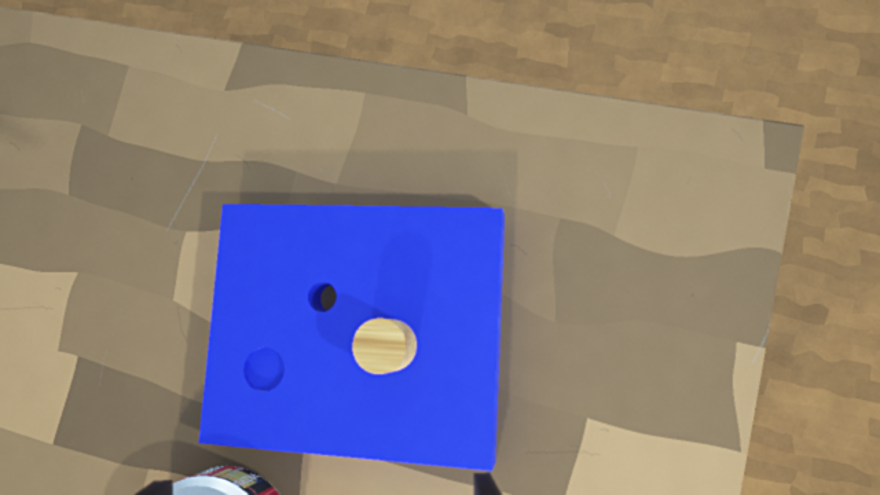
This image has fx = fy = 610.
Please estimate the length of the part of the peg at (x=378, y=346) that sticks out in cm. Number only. 2.6
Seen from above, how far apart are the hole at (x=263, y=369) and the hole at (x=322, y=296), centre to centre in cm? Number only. 5.4
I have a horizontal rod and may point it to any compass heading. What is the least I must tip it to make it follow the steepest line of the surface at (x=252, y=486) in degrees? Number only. 90
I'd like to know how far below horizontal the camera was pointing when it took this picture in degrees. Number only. 77
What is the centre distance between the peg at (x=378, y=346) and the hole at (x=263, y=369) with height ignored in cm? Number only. 7.7
